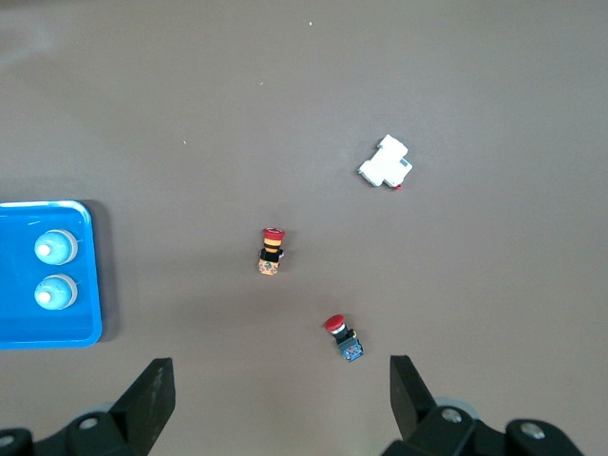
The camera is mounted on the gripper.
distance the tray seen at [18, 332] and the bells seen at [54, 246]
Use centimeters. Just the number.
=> 20.2
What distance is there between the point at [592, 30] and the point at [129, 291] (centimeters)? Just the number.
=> 91.4
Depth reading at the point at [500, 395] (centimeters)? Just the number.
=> 67.5
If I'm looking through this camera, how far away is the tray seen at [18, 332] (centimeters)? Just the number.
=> 68.2
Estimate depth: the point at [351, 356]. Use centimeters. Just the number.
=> 64.6
